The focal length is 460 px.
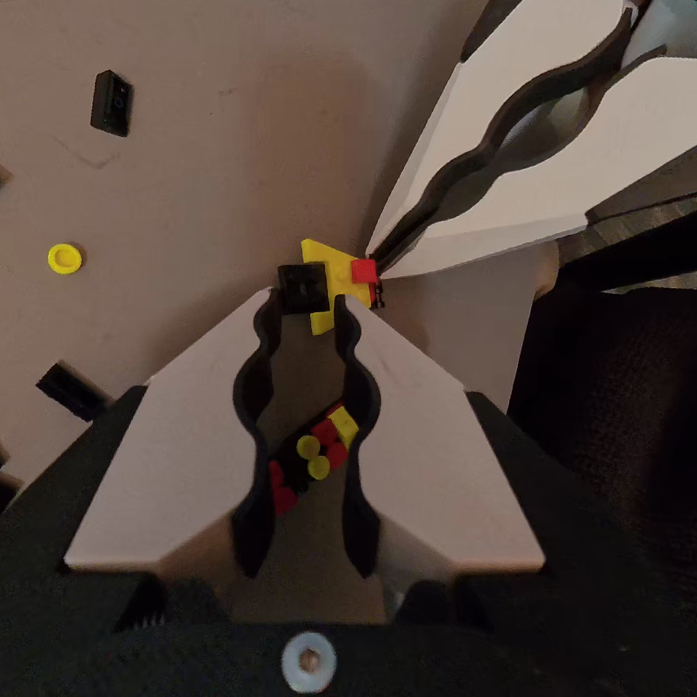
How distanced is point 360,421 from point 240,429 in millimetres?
35

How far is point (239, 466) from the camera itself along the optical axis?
7.7cm

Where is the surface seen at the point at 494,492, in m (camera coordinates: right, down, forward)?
(0.023, 0.023, 0.076)

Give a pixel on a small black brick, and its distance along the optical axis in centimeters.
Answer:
(302, 286), 14.9 centimeters

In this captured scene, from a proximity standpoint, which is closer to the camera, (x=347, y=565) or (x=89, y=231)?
(x=89, y=231)

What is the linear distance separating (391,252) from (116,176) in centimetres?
9.0

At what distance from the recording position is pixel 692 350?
25.0cm

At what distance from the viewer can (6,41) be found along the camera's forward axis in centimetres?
11.5

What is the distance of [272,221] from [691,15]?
0.128m

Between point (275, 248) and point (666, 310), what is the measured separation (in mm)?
228

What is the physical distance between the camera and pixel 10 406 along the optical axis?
0.366 ft

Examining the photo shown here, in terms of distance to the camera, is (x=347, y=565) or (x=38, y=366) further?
(x=347, y=565)

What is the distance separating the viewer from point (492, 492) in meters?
0.076

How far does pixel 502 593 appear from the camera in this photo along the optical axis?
0.063 metres

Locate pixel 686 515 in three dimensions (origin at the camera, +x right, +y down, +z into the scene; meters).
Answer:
(0.130, 0.065, 0.191)

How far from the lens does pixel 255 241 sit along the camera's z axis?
155 mm

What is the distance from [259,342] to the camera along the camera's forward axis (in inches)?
4.25
